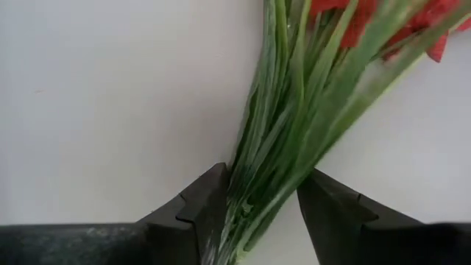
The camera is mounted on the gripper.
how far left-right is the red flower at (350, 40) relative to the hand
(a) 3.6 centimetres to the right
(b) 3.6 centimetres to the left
a
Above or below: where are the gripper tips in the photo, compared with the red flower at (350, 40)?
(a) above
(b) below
b
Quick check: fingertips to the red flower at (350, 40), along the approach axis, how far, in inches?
0.5 inches.
